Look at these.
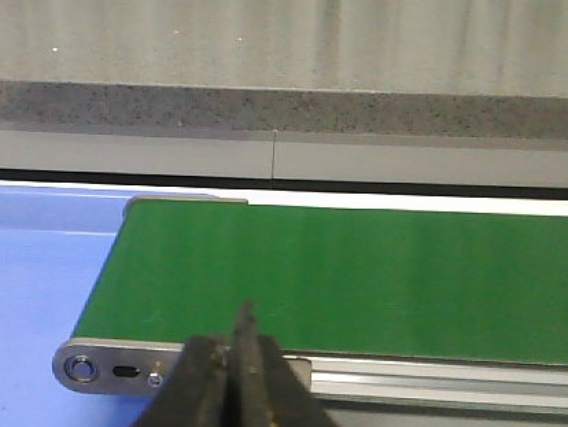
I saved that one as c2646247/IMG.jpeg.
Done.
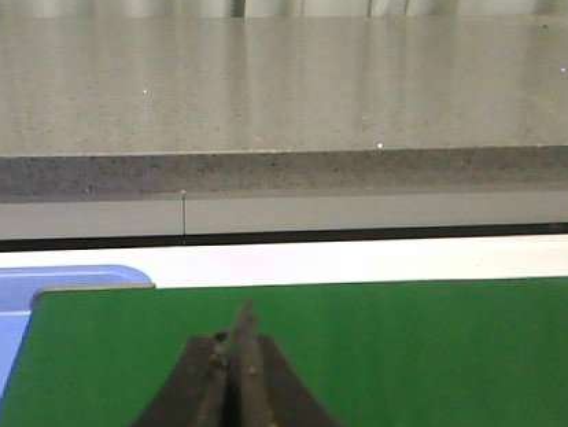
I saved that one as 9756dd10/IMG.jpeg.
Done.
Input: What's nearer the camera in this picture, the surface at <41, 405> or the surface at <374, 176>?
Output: The surface at <41, 405>, it seems.
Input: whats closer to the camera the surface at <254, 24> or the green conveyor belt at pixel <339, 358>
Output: It's the green conveyor belt at pixel <339, 358>.
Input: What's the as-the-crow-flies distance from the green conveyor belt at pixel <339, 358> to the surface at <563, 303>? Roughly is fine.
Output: Just about 16 cm.
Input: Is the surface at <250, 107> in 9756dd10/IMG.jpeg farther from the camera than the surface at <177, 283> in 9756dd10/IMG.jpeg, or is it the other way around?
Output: That's the surface at <250, 107> in 9756dd10/IMG.jpeg.
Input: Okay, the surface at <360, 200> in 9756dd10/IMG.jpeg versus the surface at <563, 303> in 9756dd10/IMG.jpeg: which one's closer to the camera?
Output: The surface at <563, 303> in 9756dd10/IMG.jpeg is closest.
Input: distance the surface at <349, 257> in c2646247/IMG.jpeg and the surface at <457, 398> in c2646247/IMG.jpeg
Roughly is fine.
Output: About 10 cm apart.
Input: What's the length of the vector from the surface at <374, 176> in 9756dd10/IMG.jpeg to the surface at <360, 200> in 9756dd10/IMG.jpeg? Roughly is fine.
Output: It comes to 3 cm.
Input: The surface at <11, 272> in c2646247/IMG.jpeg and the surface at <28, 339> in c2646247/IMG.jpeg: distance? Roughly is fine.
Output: ~8 cm
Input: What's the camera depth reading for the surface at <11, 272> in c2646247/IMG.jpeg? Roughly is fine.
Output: 46 cm, roughly.
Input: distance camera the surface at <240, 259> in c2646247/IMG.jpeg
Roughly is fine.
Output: It's 37 cm away.
